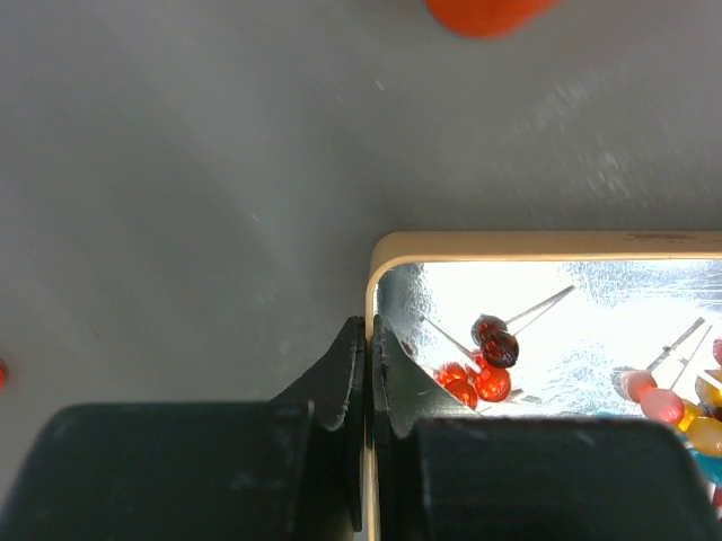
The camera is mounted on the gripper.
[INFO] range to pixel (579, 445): 0.032 metres
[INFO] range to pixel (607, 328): 0.164 metres
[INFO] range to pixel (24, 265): 0.172 metres
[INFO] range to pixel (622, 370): 0.168 metres
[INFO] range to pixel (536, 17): 0.146 metres
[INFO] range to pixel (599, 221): 0.161 metres
